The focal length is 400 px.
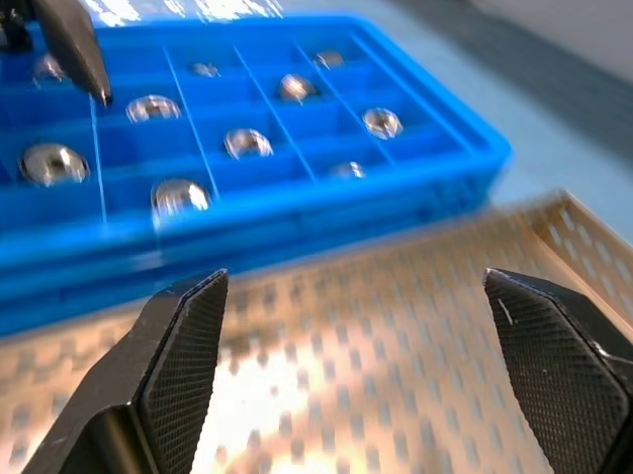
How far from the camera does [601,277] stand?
0.774 ft

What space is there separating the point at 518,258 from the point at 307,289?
0.455ft

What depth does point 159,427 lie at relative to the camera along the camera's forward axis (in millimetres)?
61

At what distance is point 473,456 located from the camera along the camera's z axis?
0.171m

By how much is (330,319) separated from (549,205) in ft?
0.519

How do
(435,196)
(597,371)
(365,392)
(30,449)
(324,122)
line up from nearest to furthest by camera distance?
(597,371), (30,449), (365,392), (435,196), (324,122)

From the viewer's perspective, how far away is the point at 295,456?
0.161 m

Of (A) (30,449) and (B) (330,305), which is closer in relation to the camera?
(A) (30,449)

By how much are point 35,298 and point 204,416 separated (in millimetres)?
123

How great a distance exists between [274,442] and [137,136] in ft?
0.625

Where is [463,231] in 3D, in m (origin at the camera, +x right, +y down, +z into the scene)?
(0.093, -0.003, 0.252)

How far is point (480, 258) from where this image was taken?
24.6 cm

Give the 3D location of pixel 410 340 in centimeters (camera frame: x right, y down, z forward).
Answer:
(4.8, 5.4, 20.5)

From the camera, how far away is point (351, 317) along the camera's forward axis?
207 mm

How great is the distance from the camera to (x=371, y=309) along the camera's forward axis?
21.2cm

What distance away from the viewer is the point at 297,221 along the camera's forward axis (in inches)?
7.54

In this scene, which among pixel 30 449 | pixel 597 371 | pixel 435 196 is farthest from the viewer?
pixel 435 196

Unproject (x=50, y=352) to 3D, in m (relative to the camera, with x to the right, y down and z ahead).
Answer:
(-0.113, 0.049, 0.165)

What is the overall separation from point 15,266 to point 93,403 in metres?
0.121

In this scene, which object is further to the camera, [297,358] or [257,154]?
[257,154]

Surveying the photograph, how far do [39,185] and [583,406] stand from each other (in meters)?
0.236

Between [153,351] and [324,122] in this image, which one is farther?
[324,122]

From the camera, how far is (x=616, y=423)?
0.196ft
